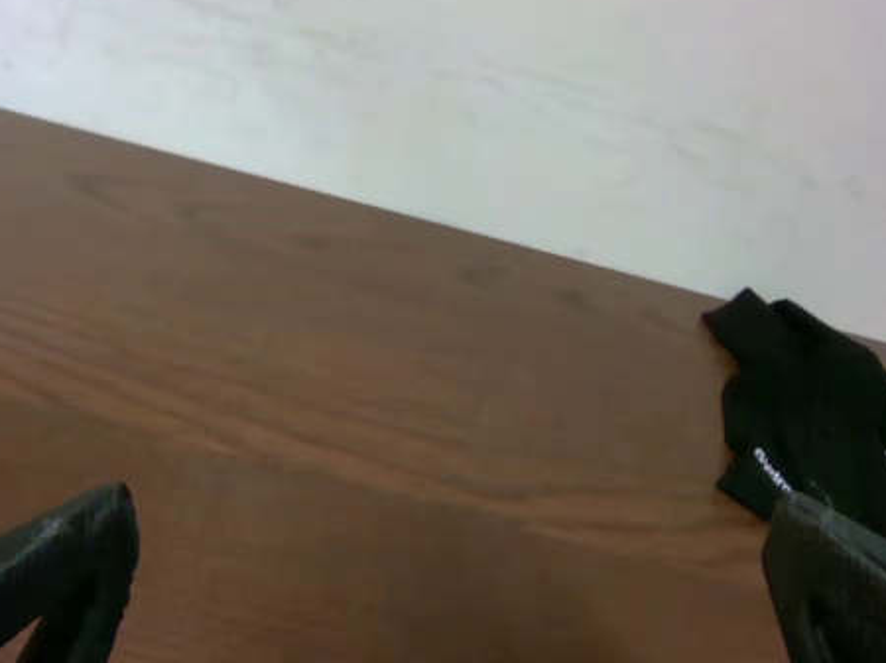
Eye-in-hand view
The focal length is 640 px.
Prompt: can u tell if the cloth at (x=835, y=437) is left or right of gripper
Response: Right, that's it.

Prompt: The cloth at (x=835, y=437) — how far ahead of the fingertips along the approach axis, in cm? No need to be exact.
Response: Around 28 centimeters forward.

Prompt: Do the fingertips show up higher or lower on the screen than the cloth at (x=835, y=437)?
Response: In the 2D image, the fingertips appear lower than the cloth at (x=835, y=437).

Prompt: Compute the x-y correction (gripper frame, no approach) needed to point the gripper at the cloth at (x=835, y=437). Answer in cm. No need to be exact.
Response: Move the gripper 26 centimeters right and 19 centimeters down.

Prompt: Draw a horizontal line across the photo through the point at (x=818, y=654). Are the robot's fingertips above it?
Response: Yes.

